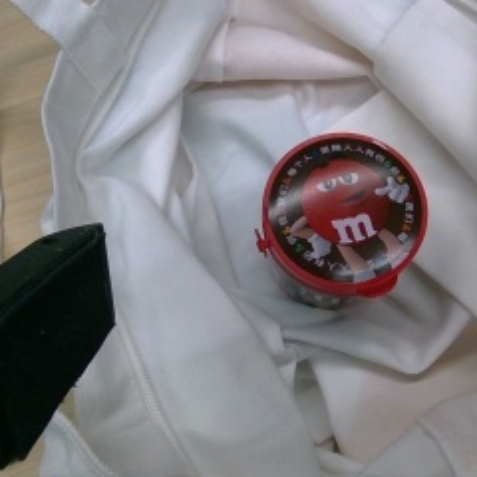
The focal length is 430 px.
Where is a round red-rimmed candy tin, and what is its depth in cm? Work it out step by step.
Pixel: (344, 193)
Endpoints: (266, 184), (412, 257)
Size in pixels = √((412 − 266)² + (257 − 184)²) = 163 px
Actual size ≈ 6.2 cm
Depth = focal length × actual size ÷ size in pixels = 430 × 6.2 ÷ 163 = 16.4 cm
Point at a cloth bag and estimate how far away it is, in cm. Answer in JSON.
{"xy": [241, 382], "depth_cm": 16.1}
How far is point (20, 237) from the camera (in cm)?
25.2
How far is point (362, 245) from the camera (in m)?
0.16
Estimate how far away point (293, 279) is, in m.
0.17
